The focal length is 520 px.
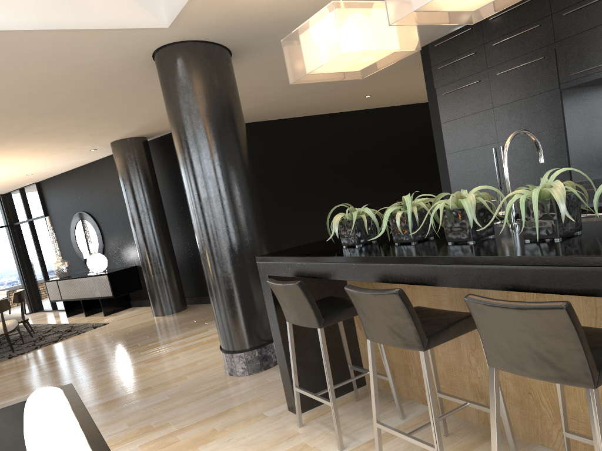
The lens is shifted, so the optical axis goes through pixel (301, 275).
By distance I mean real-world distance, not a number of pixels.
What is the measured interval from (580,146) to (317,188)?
504 cm

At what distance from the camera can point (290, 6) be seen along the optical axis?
3744 millimetres

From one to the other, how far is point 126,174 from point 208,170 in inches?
162

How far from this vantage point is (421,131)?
10408 millimetres

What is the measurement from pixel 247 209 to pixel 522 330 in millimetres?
3098

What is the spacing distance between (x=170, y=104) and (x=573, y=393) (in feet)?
11.4

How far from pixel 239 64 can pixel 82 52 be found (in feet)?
5.22

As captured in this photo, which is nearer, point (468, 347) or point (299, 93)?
point (468, 347)

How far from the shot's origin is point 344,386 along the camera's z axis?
3583mm

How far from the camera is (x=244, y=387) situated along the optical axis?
4143 millimetres

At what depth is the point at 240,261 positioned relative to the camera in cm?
432

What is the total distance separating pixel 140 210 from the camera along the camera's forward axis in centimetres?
784

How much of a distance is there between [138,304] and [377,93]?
556 centimetres

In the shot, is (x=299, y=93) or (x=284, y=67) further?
(x=299, y=93)

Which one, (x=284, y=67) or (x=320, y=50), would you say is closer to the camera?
(x=320, y=50)

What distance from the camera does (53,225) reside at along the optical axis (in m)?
10.7

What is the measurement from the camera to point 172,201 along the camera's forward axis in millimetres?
8315

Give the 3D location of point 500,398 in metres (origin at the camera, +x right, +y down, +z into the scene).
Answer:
(0.90, 0.56, 2.33)

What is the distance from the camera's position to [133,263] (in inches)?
368

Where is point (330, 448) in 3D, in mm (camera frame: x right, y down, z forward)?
(165, 964, 2877)

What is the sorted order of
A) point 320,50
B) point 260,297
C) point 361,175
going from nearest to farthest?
point 320,50 < point 260,297 < point 361,175

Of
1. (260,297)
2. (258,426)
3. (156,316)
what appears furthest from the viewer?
(156,316)

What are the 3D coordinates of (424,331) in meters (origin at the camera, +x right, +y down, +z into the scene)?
(0.50, 0.23, 2.11)
